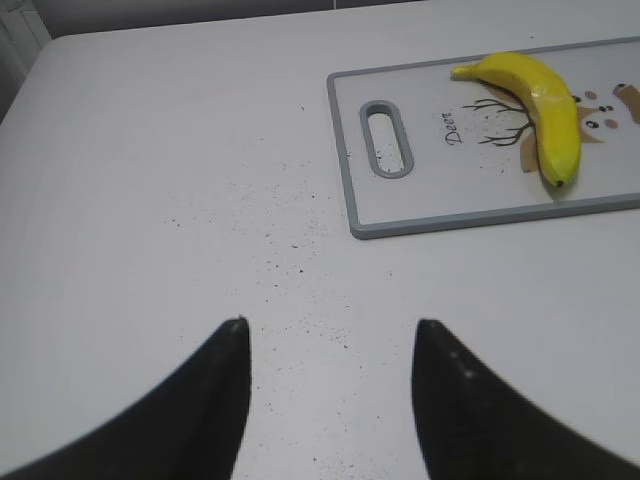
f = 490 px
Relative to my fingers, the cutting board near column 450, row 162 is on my right.
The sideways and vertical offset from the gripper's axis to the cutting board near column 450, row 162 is 11 centimetres right and 3 centimetres down.
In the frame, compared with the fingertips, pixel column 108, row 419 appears lower.
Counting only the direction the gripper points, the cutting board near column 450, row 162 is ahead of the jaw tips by 34 centimetres.
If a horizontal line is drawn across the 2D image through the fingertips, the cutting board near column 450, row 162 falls above it.
